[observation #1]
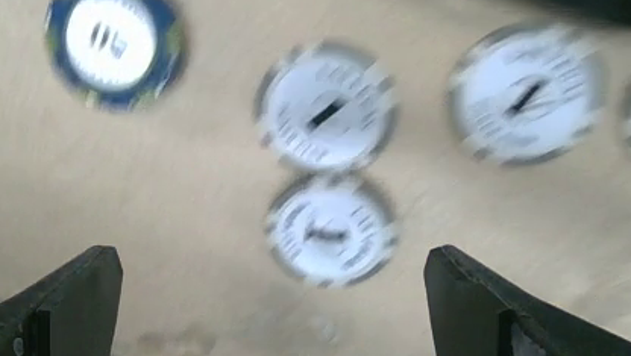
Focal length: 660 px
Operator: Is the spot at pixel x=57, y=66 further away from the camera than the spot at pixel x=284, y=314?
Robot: No.
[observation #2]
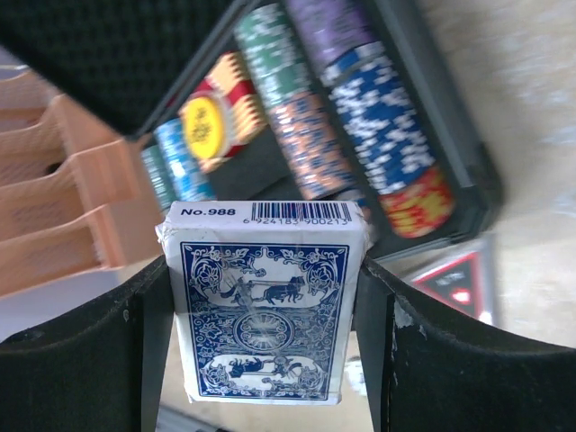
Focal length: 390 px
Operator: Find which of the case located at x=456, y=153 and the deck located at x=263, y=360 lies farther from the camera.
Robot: The case.
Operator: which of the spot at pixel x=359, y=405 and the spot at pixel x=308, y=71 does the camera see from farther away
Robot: The spot at pixel x=359, y=405.
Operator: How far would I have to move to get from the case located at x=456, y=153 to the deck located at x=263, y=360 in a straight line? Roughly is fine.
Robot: 14 centimetres.
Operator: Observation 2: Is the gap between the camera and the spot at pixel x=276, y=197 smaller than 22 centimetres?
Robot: No.
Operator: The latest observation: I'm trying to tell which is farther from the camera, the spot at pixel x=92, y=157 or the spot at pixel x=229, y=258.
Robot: The spot at pixel x=92, y=157.
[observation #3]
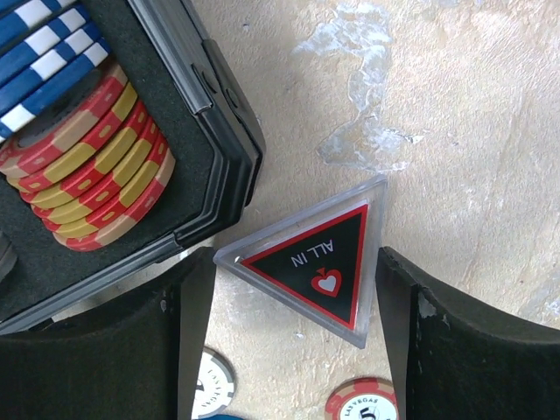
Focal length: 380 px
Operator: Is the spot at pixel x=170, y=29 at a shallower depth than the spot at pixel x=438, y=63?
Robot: Yes.
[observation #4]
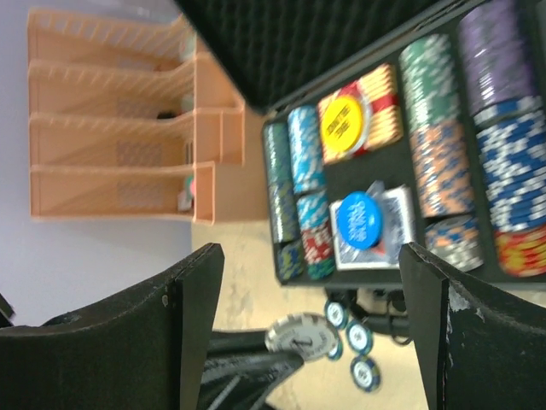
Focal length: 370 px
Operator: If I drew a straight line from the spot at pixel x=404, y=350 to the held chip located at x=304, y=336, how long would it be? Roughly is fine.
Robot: 21 centimetres.
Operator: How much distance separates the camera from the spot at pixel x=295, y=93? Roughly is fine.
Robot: 42 centimetres.
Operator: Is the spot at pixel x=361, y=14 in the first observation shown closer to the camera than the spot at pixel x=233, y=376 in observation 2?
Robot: No.
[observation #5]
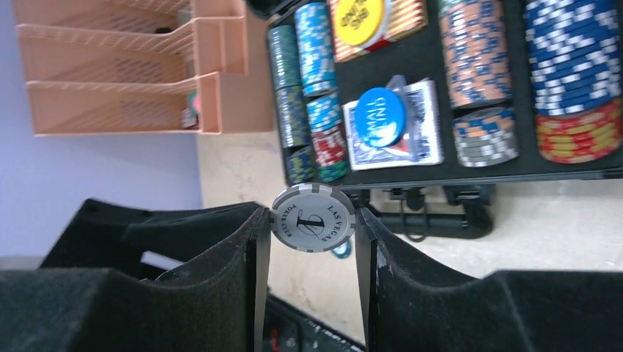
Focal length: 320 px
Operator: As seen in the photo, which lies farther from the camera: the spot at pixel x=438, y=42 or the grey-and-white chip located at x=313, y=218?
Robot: The spot at pixel x=438, y=42.
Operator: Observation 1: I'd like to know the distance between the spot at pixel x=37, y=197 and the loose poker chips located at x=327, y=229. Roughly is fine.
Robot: 10 centimetres.
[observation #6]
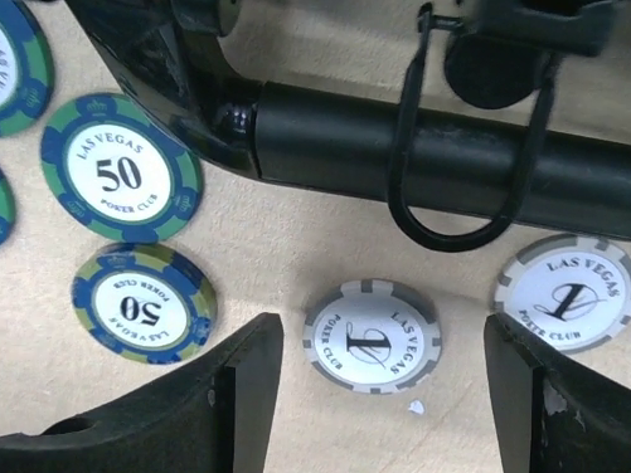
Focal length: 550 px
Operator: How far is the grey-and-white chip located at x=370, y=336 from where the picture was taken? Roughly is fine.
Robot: 15 centimetres.
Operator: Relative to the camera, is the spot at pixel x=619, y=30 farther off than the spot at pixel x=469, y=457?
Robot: No.
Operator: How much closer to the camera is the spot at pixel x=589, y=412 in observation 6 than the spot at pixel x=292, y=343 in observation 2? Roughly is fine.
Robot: 7 centimetres.
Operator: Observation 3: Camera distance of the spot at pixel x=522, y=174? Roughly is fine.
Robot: 14 centimetres.
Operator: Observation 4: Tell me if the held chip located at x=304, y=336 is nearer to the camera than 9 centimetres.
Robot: No.
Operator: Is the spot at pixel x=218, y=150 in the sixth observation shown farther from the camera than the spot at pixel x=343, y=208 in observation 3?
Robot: No.
